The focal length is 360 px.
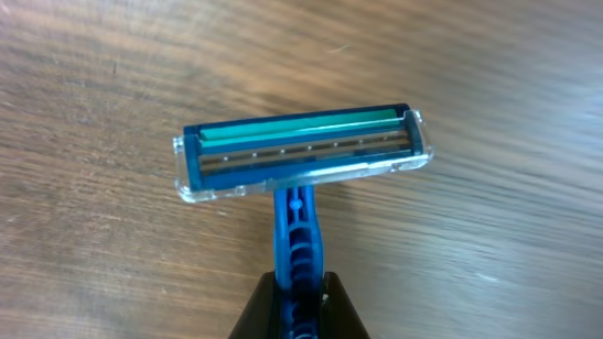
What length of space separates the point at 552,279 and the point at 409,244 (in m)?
0.045

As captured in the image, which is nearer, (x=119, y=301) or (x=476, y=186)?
(x=476, y=186)

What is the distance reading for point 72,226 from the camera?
0.093m

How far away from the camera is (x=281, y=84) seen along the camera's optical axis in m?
0.073

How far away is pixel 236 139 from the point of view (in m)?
0.070

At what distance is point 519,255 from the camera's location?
0.318 ft

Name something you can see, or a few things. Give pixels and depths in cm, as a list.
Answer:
- blue razor (301, 163): 7.0 cm

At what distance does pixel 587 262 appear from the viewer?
0.323ft

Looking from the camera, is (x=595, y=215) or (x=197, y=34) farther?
(x=595, y=215)

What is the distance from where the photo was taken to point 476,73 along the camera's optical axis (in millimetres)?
72

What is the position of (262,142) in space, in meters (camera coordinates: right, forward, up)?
(-0.008, 0.070, 0.005)

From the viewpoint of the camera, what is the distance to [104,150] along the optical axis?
8.1cm

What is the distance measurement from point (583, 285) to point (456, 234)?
4.6cm

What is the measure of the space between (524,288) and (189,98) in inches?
4.16

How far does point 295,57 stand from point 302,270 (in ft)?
0.152

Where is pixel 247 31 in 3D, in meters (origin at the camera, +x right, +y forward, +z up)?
(-0.010, 0.068, 0.026)

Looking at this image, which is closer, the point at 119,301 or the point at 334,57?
the point at 334,57

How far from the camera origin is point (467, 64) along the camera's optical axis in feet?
0.233
